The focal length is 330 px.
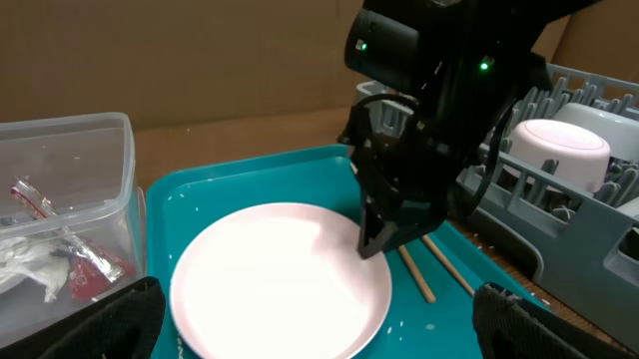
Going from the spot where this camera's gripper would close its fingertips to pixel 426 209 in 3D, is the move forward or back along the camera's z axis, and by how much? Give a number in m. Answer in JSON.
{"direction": "forward", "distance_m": 0.152}

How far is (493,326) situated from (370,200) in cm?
17.3

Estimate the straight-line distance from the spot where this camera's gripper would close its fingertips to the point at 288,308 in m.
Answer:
0.193

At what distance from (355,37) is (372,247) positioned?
0.583 feet

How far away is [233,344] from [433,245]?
0.215 metres

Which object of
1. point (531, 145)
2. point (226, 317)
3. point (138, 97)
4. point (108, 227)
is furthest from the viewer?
point (138, 97)

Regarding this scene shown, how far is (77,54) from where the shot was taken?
467 millimetres

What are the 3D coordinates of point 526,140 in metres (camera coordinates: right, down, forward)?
(0.242, -0.048, 0.377)

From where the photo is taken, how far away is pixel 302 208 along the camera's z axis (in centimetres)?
36.4

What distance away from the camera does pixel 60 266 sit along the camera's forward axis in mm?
224

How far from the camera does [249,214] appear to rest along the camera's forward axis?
1.139 ft

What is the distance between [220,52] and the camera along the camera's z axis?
537mm

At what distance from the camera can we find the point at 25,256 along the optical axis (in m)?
0.207

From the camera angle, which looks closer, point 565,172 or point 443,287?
point 443,287

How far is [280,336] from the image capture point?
250 mm

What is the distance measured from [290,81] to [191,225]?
0.360 meters

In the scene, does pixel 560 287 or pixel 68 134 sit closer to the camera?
pixel 560 287

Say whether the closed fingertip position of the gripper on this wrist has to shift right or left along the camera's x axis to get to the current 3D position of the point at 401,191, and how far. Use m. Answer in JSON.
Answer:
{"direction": "right", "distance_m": 0.060}

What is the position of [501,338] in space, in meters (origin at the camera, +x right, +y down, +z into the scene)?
(0.046, 0.040, 0.082)

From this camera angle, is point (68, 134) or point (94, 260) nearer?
point (94, 260)

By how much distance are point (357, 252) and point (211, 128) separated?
37.5 cm

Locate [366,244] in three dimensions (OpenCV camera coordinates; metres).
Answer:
(0.043, 0.060, 0.303)

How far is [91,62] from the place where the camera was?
1.568 feet

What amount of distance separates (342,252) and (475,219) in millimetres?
163

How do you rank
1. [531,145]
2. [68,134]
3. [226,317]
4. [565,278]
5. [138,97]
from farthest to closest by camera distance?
[138,97], [531,145], [68,134], [565,278], [226,317]

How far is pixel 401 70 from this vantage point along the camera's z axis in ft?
0.771

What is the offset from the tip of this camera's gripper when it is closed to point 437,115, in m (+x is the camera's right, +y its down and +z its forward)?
(0.084, -0.080, 0.133)
